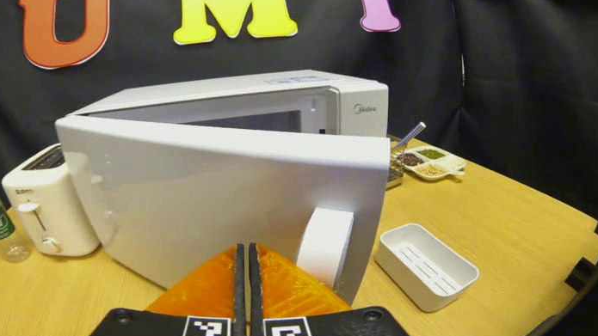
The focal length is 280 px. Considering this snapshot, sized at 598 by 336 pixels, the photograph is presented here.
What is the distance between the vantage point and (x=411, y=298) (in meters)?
0.264

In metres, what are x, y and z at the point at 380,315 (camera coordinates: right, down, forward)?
(0.030, 0.059, 0.080)

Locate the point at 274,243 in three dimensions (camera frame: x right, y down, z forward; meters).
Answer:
(-0.013, 0.053, 0.164)

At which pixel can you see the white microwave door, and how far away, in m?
(222, 199), 0.159 m

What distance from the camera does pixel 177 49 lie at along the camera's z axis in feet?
1.891

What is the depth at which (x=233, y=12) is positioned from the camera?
0.600m

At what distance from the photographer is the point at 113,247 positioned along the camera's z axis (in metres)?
0.275

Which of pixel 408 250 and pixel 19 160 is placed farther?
pixel 19 160

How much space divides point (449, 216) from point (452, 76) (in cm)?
72.9

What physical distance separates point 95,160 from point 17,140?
23.67 inches

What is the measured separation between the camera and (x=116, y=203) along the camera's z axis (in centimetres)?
21.2

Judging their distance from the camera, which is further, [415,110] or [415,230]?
[415,110]

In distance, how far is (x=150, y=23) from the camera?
0.519 meters

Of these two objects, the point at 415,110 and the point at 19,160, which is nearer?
the point at 19,160

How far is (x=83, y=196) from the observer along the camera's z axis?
245 mm

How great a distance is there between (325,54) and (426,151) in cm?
42.1

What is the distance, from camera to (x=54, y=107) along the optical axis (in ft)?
1.528

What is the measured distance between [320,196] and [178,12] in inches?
26.84
